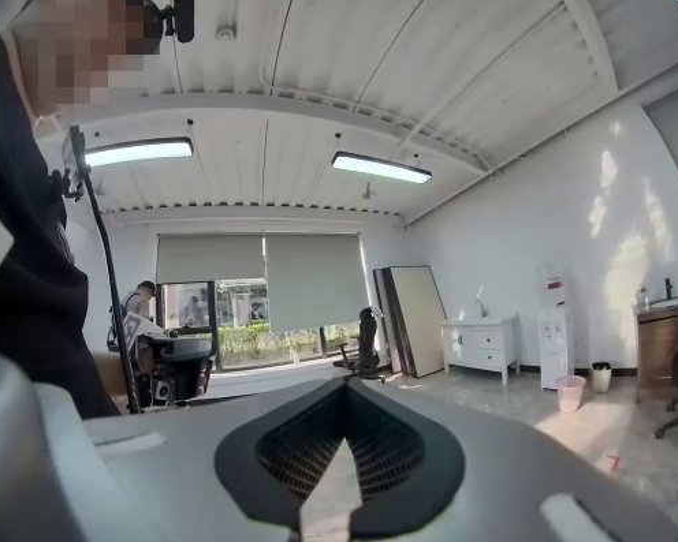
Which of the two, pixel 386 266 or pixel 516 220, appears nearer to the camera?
pixel 516 220

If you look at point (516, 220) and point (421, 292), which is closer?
point (516, 220)

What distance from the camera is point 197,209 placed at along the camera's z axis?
9.208 feet

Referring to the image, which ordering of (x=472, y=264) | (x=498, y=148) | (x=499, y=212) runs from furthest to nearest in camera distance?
(x=472, y=264), (x=499, y=212), (x=498, y=148)

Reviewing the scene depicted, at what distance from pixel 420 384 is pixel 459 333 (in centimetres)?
90.9

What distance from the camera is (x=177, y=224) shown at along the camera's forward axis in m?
2.780

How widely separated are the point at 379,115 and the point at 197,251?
123.89 inches

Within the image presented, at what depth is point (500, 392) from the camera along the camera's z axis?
171.6 centimetres

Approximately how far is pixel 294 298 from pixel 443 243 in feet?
9.017

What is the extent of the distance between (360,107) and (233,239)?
267.9cm

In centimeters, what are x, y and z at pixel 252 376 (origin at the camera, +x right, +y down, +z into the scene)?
(-128.7, 152.8, 273.1)

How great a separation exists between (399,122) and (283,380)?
362.2cm

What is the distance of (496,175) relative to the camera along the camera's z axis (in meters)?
2.323

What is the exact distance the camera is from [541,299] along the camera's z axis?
181.0 centimetres

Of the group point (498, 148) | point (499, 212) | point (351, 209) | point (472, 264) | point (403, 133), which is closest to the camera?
point (403, 133)

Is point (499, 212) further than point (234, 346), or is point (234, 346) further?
point (234, 346)

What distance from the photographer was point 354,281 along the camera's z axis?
12.393ft

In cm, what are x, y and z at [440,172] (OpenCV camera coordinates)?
(147.9, -146.4, 267.6)

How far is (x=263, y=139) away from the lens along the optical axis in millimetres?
1865

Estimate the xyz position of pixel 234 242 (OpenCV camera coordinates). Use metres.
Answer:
(-1.710, -0.470, 3.205)

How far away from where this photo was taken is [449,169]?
260.6 centimetres

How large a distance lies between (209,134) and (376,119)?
1621mm

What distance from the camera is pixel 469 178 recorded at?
2.567 meters
